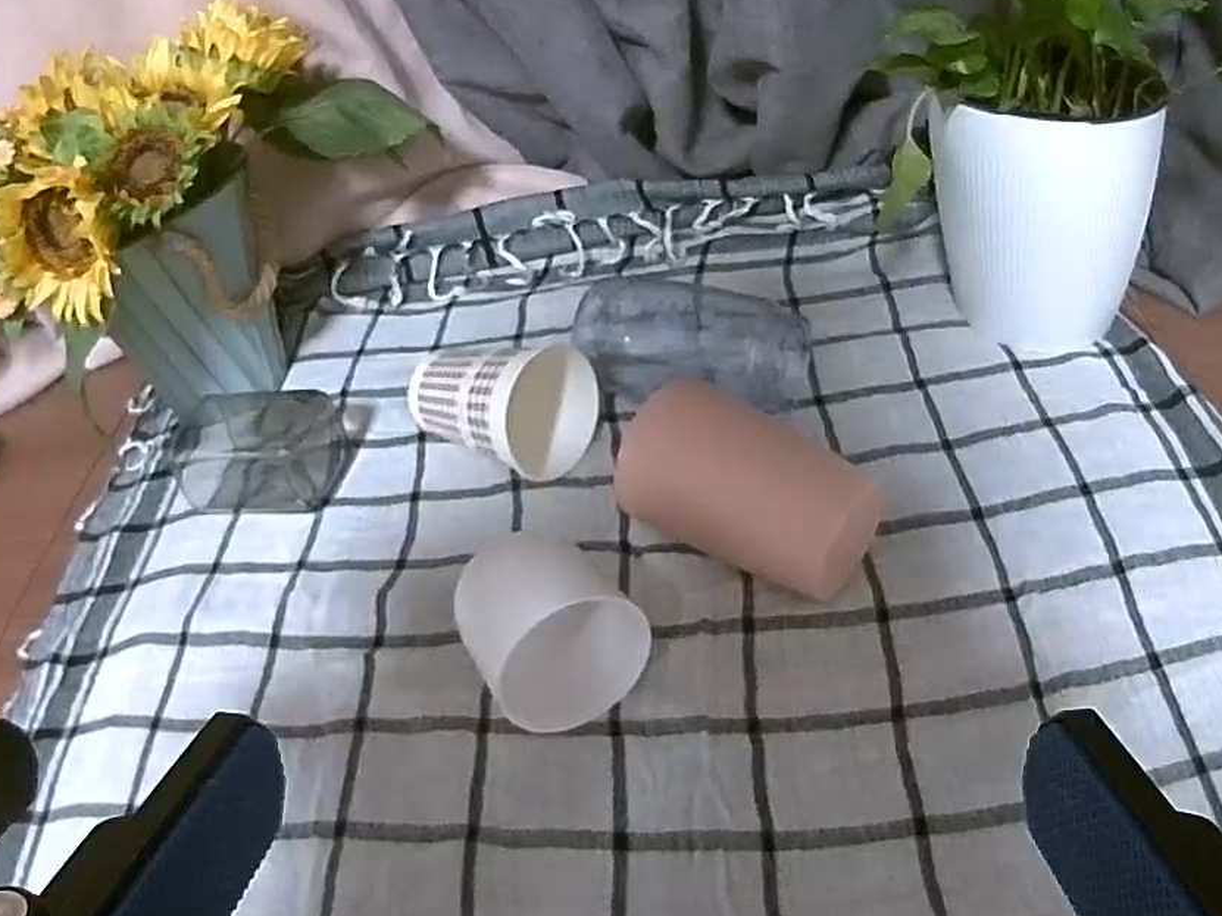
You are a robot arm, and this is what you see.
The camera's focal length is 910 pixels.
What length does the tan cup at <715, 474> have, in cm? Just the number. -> 11.6
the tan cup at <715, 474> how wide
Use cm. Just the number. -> 6.5
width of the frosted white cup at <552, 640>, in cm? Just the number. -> 8.2
